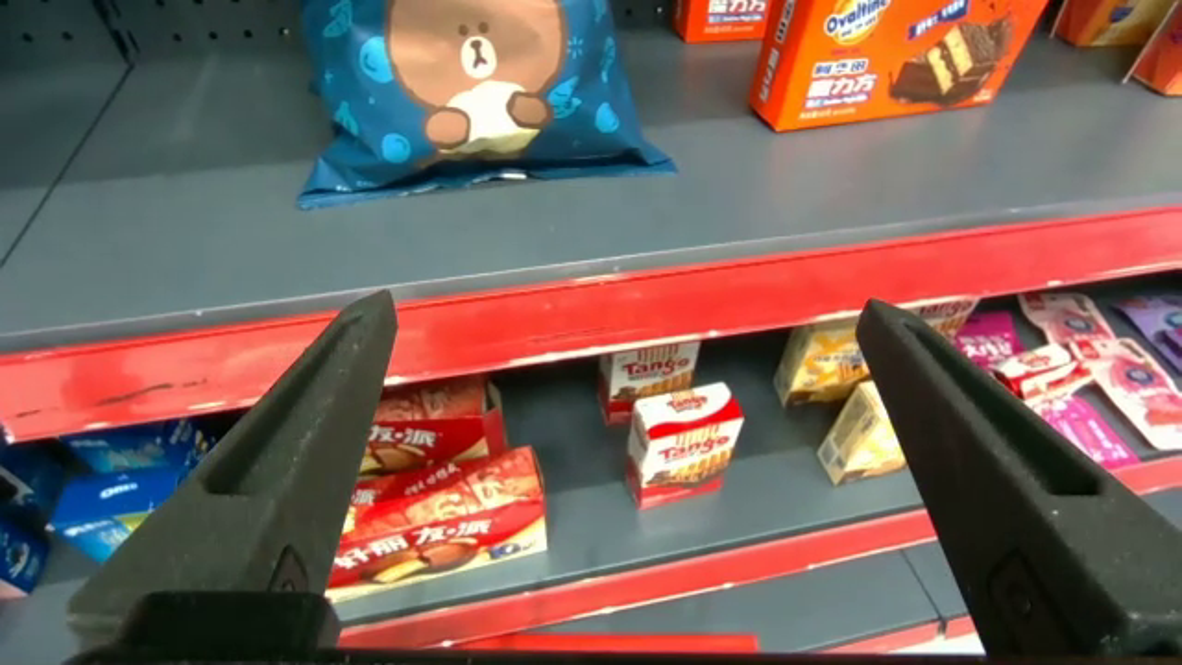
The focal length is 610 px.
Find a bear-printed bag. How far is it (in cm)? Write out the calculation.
Position in the image: (470, 85)
Opposite edges: (327, 103), (632, 103)
Span in pixels = 632 − 327 = 305 px
True span ≈ 16.7 cm
Distance from the camera = focal length × true span ÷ span in pixels = 610 × 16.7 ÷ 305 = 33.4 cm
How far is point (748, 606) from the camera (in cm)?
72.3
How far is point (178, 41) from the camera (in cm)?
44.9
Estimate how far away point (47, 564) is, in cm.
60.8
